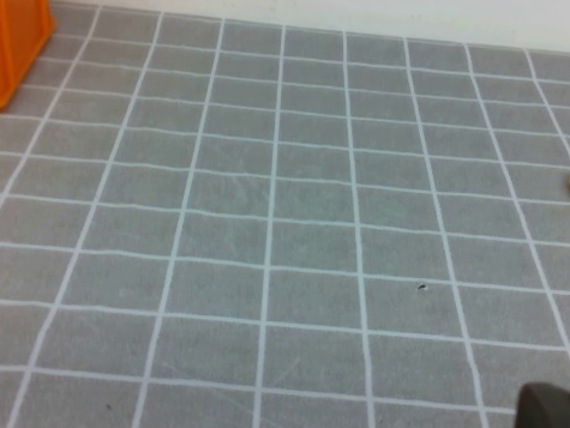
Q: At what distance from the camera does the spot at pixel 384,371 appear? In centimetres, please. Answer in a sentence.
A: Seen from the camera, the spot at pixel 384,371 lies at a depth of 32.1 centimetres.
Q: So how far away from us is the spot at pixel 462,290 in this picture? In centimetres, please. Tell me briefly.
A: The spot at pixel 462,290 sits 36.3 centimetres from the camera.
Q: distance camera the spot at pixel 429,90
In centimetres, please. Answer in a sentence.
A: The spot at pixel 429,90 lies at roughly 50.4 centimetres from the camera.
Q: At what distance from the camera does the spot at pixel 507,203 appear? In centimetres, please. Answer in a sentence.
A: The camera is separated from the spot at pixel 507,203 by 41.9 centimetres.
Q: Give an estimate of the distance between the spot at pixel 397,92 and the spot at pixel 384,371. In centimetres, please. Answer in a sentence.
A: The distance of the spot at pixel 397,92 from the spot at pixel 384,371 is about 23.5 centimetres.
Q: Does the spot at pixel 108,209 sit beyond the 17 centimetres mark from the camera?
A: yes
